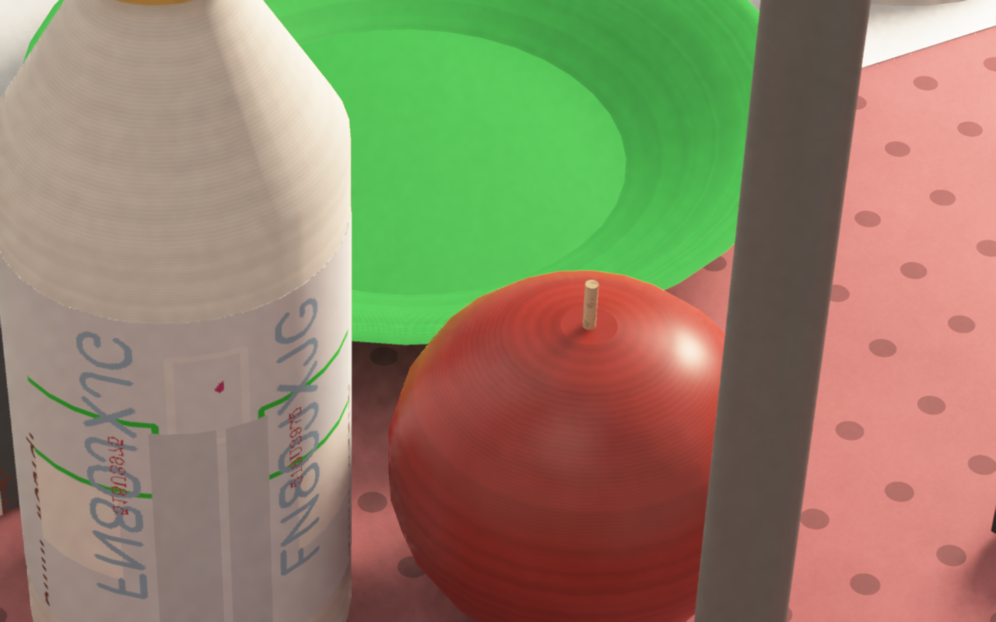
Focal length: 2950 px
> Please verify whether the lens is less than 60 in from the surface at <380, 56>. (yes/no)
yes
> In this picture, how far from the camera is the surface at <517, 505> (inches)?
21.5
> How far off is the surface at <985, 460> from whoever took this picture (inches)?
25.0
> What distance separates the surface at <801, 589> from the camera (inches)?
23.8
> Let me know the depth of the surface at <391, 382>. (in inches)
25.5
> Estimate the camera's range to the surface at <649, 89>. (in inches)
28.3
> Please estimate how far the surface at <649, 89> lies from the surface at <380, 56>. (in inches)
2.7
